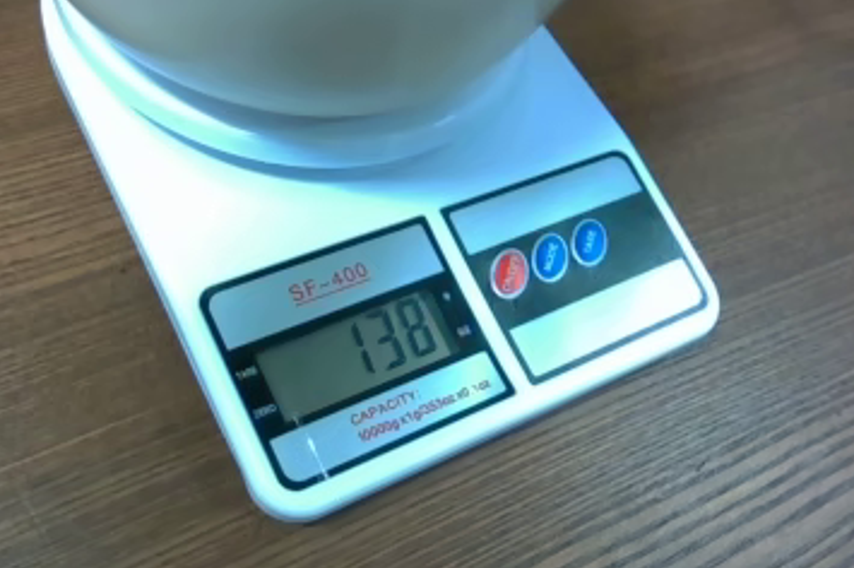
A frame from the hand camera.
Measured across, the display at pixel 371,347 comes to 19 mm.
